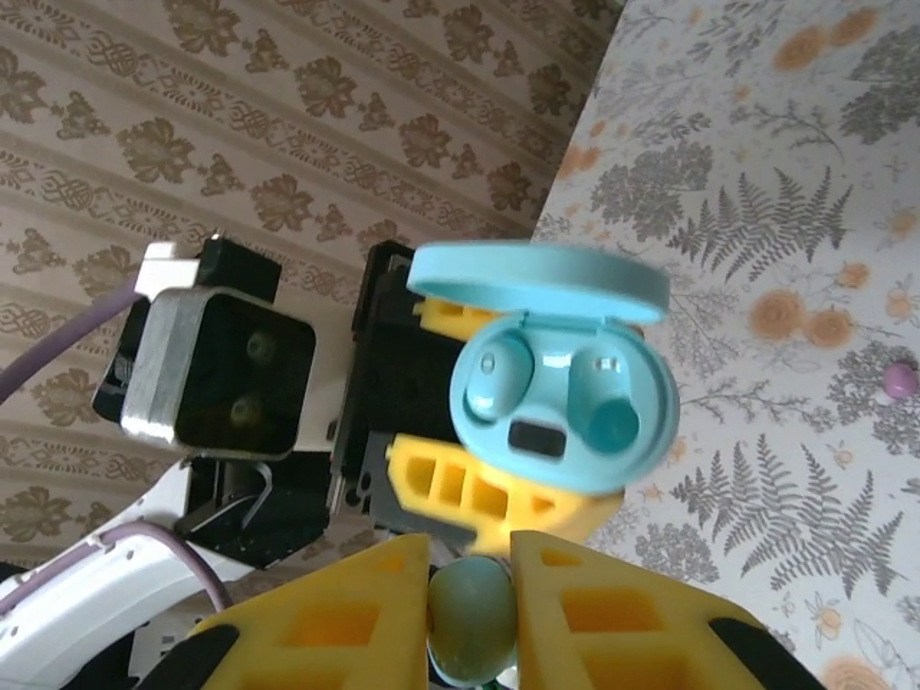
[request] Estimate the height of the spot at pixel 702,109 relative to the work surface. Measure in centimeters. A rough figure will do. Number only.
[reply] 0
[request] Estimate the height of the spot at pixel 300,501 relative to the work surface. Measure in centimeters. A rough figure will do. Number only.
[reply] 31
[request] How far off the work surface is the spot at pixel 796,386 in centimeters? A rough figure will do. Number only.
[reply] 0
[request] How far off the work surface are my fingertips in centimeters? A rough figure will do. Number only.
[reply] 35
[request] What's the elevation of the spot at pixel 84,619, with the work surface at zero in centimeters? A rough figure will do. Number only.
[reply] 38
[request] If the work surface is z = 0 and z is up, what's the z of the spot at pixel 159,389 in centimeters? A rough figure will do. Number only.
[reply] 39
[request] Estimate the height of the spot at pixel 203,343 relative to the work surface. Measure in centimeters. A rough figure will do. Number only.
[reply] 39
